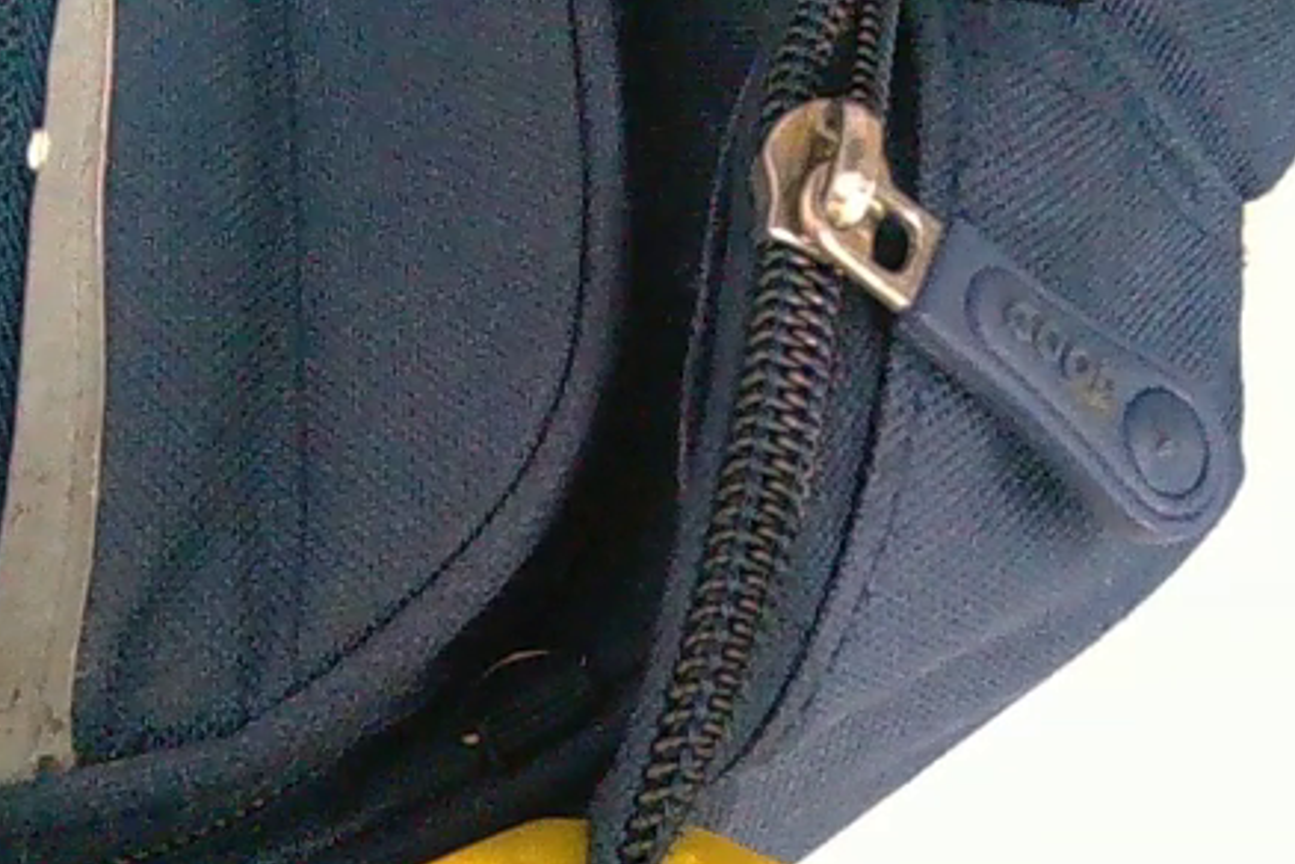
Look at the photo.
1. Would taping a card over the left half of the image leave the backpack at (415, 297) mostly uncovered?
no
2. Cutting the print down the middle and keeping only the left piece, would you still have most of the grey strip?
yes
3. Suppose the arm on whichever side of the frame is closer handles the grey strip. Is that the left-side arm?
yes
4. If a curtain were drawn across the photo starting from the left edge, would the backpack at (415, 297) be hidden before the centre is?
yes
